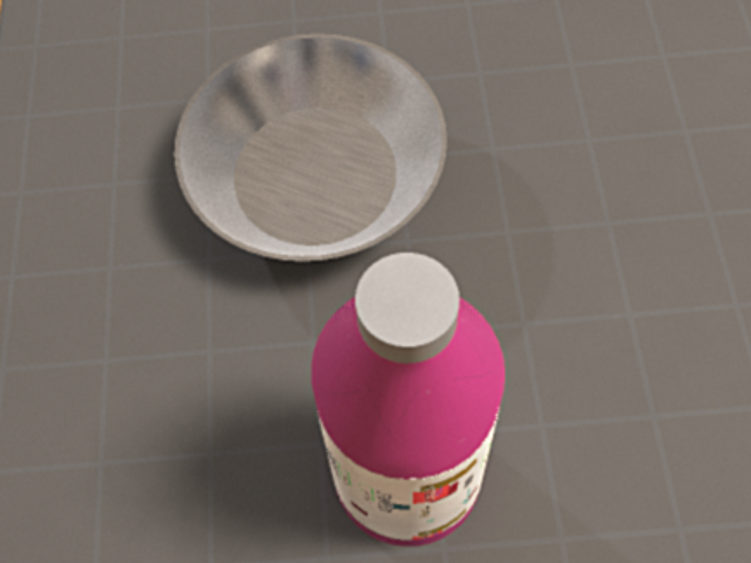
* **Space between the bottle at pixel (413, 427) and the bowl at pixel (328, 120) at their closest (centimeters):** 6.3
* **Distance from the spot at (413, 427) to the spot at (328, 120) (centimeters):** 25.9
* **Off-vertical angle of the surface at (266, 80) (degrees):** 36
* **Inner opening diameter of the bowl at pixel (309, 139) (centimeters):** 13.1
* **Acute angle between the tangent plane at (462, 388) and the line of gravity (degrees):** 28
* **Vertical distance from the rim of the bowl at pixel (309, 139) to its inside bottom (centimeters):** 3.2
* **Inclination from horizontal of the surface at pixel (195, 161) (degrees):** 57
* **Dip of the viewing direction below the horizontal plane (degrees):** 64
